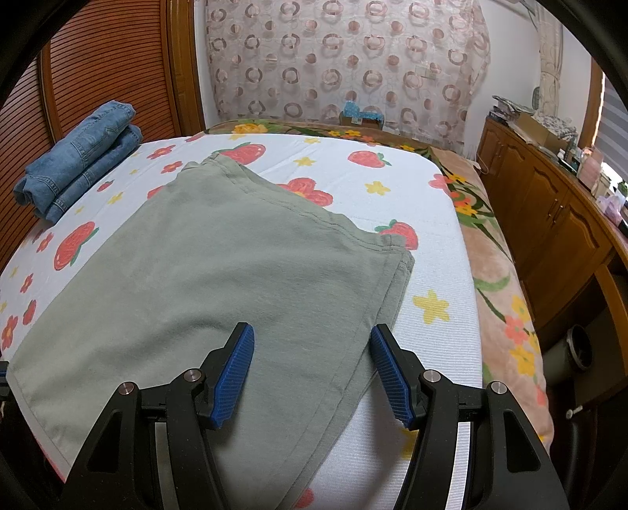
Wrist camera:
closer to camera (the spot at (250, 310) vs the spot at (357, 388)): The spot at (357, 388)
Euclidean distance the spot at (301, 448) to the spot at (128, 171): 43.9 centimetres
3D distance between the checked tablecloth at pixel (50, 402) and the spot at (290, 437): Not in frame
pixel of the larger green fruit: No larger green fruit in view
